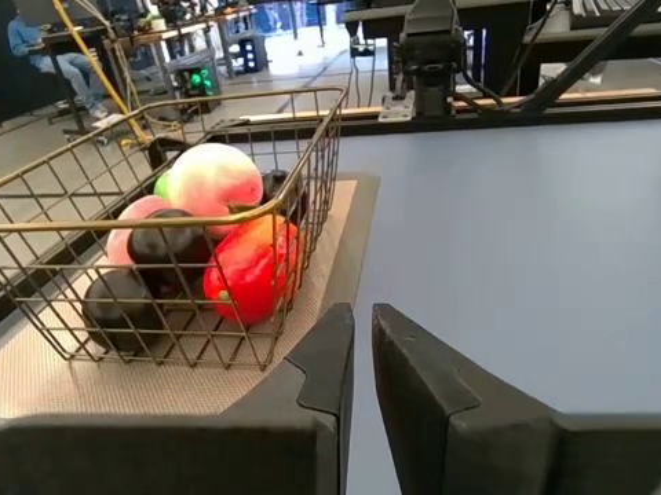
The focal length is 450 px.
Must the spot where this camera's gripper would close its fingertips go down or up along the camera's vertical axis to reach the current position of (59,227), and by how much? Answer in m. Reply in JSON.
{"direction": "up", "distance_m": 0.031}

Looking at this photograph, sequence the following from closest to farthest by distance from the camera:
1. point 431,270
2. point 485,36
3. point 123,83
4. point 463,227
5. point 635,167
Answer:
point 431,270 → point 463,227 → point 635,167 → point 485,36 → point 123,83

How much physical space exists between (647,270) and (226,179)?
339 mm

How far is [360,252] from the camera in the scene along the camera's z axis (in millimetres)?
418

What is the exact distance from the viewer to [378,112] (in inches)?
30.14

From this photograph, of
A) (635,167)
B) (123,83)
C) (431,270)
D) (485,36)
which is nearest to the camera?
(431,270)

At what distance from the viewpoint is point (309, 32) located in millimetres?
5122

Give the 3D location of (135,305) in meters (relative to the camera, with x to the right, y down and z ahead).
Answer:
(-0.136, 0.041, 0.306)

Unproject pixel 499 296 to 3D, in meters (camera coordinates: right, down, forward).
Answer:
(0.129, 0.037, 0.343)

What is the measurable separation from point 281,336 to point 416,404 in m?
0.266

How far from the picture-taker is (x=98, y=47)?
364.4cm

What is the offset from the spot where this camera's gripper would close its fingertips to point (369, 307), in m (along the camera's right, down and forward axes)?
(0.023, 0.026, 0.239)

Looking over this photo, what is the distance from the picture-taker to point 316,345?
3.16 inches

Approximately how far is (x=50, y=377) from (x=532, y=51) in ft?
3.568

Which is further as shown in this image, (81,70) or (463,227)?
(81,70)

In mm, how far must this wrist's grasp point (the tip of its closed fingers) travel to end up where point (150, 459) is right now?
78

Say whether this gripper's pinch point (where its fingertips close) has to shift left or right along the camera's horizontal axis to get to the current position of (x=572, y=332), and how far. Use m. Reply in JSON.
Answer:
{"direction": "right", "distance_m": 0.156}

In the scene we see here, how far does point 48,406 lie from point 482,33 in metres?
0.967

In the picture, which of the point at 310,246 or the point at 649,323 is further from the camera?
the point at 310,246

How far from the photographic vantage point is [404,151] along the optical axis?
63.8 centimetres

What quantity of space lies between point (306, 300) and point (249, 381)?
0.090 metres

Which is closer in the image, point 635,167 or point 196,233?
point 196,233

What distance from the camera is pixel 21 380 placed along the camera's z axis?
316mm

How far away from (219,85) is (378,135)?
420.1 centimetres

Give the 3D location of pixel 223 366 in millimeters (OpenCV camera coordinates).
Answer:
(-74, 83, 308)

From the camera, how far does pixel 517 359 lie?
0.941 feet

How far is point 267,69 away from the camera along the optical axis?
15.704ft
